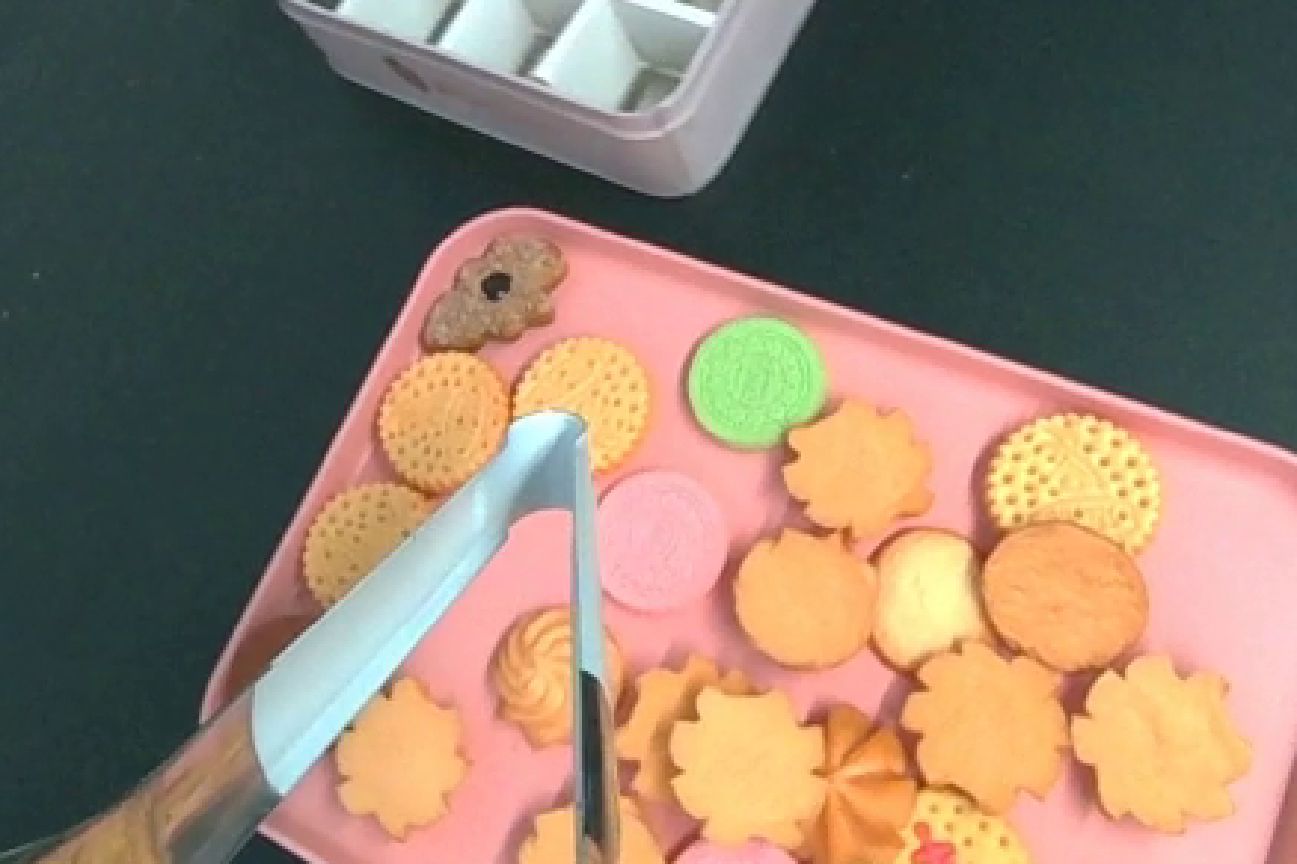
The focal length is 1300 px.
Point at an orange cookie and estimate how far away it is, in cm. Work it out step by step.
Location: (802, 592)
Endpoints: (733, 587), (870, 613)
Size in pixels = √((870 − 733)² + (613 − 587)²) = 139 px
Actual size ≈ 4.0 cm
Depth = focal length × actual size ÷ size in pixels = 1300 × 4.0 ÷ 139 = 37.4 cm
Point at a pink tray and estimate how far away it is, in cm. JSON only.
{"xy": [1259, 562], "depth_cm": 35.7}
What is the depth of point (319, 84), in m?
0.53
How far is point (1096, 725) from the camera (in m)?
0.34
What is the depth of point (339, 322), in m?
0.48
